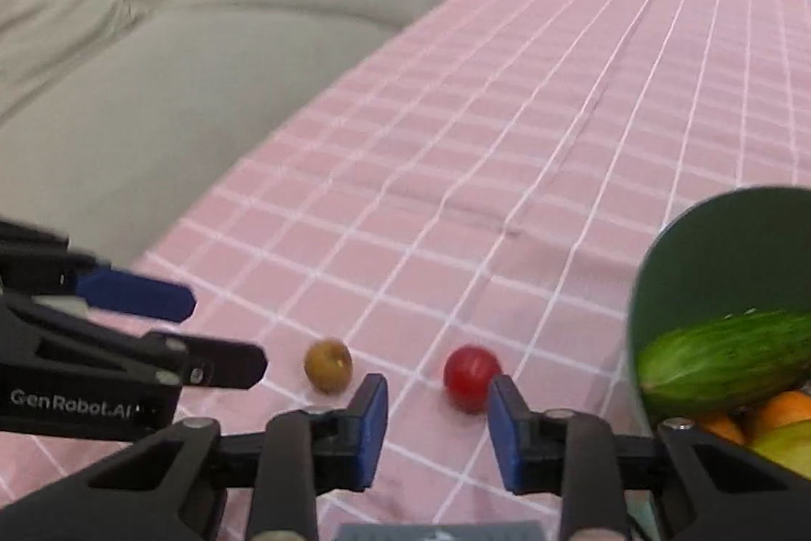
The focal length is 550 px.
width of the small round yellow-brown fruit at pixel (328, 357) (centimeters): 2.4
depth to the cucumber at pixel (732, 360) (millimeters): 171
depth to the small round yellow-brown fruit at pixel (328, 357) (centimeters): 26.3
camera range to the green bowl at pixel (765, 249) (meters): 0.239
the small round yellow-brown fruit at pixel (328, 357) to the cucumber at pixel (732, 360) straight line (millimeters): 184
